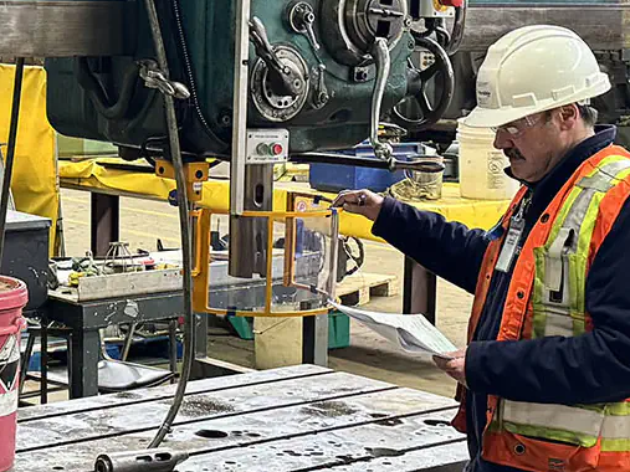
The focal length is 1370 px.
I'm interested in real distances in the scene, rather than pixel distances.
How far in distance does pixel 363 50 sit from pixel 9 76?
473 centimetres

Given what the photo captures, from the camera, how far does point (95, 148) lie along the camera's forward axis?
362 inches

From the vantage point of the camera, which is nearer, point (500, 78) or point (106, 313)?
point (500, 78)

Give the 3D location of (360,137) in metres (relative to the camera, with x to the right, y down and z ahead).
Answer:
(0.08, -0.17, 2.31)

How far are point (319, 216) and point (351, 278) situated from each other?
394 cm

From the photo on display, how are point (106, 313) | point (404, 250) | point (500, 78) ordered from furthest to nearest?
point (106, 313), point (404, 250), point (500, 78)

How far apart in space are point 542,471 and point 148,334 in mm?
3460

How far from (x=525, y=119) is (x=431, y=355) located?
42 cm

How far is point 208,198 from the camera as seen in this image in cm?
601

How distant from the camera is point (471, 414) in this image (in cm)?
238

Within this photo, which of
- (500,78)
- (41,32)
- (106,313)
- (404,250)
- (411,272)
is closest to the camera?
(41,32)

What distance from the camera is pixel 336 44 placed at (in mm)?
2095

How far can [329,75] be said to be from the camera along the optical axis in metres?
2.12

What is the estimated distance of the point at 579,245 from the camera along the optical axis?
2153mm

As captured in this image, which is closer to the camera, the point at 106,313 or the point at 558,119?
the point at 558,119

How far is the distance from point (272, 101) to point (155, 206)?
9.30m

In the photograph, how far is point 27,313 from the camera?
427 cm

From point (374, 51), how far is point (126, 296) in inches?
91.3

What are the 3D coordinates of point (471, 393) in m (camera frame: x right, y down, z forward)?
(0.27, 0.27, 2.37)

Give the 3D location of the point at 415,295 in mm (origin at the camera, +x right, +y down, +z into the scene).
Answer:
(420, 247, 5733)

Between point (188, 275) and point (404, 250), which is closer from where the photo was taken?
point (188, 275)

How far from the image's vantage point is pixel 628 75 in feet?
32.5

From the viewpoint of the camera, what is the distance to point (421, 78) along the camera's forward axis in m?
2.29
